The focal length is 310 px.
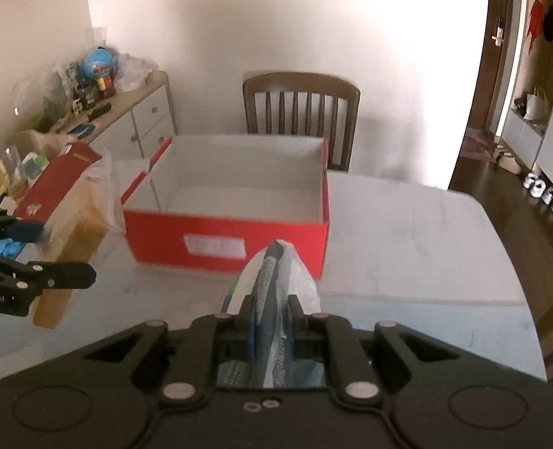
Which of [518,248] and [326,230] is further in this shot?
[518,248]

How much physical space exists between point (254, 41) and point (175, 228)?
3.164 ft

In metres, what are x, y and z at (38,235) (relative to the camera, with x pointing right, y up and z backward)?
(-0.203, -0.008, -0.208)

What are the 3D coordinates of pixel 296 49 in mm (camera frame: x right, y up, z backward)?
(77, 660, -1038)

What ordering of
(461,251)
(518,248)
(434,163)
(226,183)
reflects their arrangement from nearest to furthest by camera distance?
1. (461,251)
2. (226,183)
3. (434,163)
4. (518,248)

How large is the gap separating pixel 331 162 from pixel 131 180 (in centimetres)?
86.2

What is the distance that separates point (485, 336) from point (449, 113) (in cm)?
107.5

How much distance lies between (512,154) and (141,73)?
283.3 centimetres

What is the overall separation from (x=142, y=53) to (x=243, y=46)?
17.76 inches

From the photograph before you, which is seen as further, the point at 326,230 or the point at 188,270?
the point at 188,270

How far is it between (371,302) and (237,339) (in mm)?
334

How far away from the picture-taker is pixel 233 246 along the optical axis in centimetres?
38.4

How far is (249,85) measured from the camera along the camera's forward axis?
1.113 m

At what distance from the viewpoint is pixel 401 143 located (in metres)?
1.234

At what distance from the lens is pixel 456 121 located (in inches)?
43.71

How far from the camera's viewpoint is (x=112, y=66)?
102.8cm

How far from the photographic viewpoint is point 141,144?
1044 millimetres

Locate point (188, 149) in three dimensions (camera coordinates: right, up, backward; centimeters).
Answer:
(-15.7, 13.6, -53.3)

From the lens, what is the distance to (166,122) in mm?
1215

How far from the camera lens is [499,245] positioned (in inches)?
17.76

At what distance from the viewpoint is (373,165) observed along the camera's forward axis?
4.366 feet

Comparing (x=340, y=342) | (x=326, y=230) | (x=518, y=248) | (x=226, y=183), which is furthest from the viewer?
(x=518, y=248)
